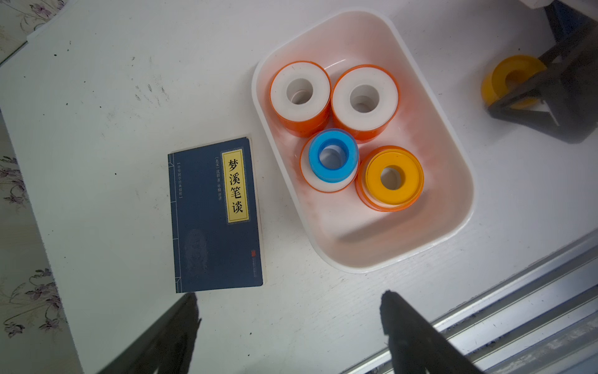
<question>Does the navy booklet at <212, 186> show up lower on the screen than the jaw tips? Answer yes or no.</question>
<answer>No</answer>
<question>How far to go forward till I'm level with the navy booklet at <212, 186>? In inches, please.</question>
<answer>7.7 inches</answer>
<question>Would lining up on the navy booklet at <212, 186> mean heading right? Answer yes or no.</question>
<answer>No</answer>
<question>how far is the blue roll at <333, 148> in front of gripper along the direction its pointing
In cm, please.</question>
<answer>17.2 centimetres</answer>
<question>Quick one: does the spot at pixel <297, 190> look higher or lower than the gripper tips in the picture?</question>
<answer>Higher</answer>
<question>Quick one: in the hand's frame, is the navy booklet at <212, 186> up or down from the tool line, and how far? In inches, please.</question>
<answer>Down: 1.8 inches</answer>
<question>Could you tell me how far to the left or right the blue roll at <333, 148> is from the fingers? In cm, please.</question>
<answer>Right: 4.4 centimetres</answer>
